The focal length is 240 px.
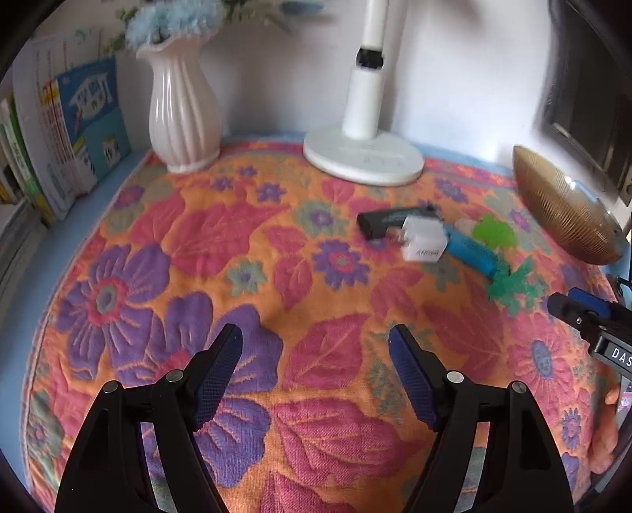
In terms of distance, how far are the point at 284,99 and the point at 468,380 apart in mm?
407

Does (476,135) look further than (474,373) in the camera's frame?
Yes

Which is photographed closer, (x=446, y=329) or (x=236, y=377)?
(x=236, y=377)

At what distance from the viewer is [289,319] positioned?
5.51 inches

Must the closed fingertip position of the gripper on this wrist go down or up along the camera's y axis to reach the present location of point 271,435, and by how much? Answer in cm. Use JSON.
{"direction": "down", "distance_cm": 4.9}

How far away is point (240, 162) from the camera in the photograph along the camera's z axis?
0.256 meters

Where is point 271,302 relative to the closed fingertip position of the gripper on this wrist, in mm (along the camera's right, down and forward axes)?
(-25, -11, 16)

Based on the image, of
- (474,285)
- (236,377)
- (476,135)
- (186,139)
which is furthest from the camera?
(476,135)

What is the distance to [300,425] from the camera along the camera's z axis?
0.100 m

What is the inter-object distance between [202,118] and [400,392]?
0.301 m

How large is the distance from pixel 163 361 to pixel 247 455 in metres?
0.069

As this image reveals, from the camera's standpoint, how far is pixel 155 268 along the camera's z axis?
15.2 cm

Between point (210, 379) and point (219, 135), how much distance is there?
28.2cm

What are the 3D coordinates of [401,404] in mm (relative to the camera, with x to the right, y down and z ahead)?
(47, 75, 109)

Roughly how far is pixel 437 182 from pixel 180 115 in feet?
1.012

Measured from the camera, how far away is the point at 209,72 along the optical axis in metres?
0.264

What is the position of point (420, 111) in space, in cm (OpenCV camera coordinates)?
(18.7, -26.6, 33.4)

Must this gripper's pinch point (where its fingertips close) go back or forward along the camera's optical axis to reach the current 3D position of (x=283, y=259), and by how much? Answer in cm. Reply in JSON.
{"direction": "forward", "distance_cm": 3.9}

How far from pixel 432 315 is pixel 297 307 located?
89mm

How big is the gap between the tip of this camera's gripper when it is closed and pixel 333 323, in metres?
0.015

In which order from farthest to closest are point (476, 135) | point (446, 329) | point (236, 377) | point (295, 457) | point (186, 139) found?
point (476, 135)
point (186, 139)
point (446, 329)
point (236, 377)
point (295, 457)

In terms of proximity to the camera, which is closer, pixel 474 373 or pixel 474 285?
pixel 474 373

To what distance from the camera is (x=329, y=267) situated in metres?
0.167

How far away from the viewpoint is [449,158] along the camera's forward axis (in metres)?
0.319

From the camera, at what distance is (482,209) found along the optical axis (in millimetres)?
238

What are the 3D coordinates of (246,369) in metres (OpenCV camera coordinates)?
(-0.036, 0.056, 0.118)

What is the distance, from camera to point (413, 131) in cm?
36.5
